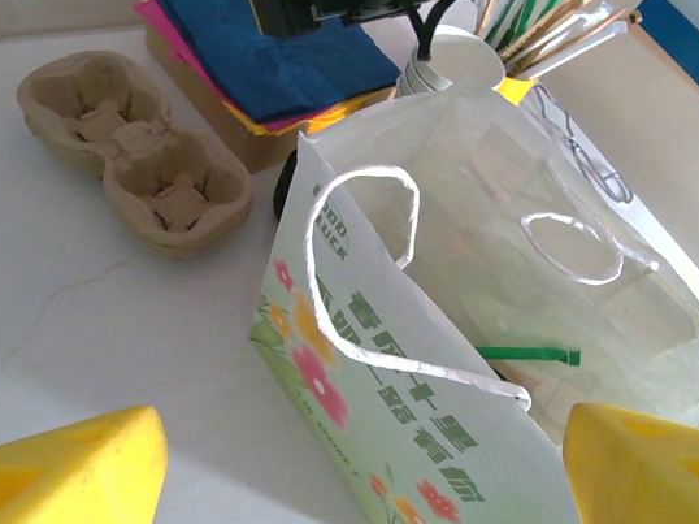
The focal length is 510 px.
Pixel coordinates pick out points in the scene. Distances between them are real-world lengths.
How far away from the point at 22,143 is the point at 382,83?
0.360 m

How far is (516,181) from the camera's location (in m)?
0.283

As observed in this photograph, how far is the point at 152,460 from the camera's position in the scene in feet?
0.301

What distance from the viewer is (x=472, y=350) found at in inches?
7.61

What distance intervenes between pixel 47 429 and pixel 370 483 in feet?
0.762

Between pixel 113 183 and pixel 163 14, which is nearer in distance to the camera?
pixel 113 183

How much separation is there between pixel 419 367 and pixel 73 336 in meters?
0.328

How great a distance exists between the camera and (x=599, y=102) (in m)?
0.757

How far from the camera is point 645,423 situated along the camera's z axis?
0.082m

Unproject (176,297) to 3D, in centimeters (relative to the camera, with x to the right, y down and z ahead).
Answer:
(-14.9, 3.0, 44.1)

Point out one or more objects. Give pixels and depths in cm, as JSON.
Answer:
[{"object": "takeout coffee", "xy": [459, 57], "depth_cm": 46.0}]

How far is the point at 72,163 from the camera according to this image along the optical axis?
0.422 meters

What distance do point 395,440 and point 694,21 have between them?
9.81 inches

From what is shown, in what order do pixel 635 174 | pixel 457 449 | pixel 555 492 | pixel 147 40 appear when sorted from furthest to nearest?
1. pixel 635 174
2. pixel 147 40
3. pixel 457 449
4. pixel 555 492

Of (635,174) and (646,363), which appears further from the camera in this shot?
(635,174)

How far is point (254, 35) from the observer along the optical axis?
0.532m

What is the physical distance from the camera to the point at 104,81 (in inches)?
18.38

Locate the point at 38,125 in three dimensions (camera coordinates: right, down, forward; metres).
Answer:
(-0.251, -0.110, 0.407)
